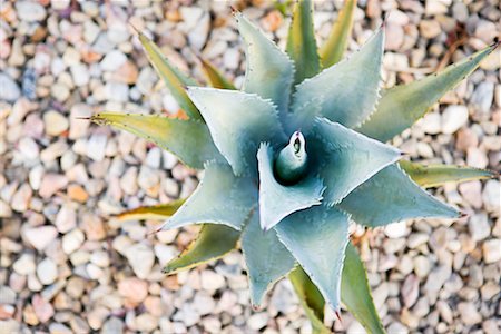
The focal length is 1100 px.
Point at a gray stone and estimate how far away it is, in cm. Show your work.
Pixel: (140, 259)
Opposite edges: (136, 244), (146, 277)
Size in pixels = √((146 − 136)² + (277 − 244)²) = 34 px
Actual size ≈ 3.7 cm
Depth = focal length × actual size / size in pixels = 1100 × 3.7 / 34 = 119.7 cm
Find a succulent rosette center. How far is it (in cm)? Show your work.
Pixel: (298, 164)
Opposite edges: (254, 26), (334, 308)
Size in pixels = √((334 − 254)² + (308 − 26)²) = 293 px
Actual size ≈ 23.2 cm
Depth = focal length × actual size / size in pixels = 1100 × 23.2 / 293 = 87.1 cm
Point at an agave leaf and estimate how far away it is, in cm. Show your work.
Pixel: (167, 135)
Opposite edges: (94, 115), (223, 158)
Size in pixels = √((223 − 94)² + (158 − 115)²) = 136 px
Actual size ≈ 11.3 cm
Depth = focal length × actual size / size in pixels = 1100 × 11.3 / 136 = 91.4 cm
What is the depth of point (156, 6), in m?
1.22
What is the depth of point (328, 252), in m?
0.83
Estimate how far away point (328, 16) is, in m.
1.21
